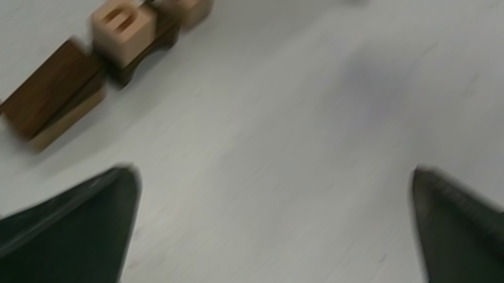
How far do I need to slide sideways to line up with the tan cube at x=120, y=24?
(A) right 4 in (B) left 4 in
B
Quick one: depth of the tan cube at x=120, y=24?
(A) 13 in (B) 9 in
A
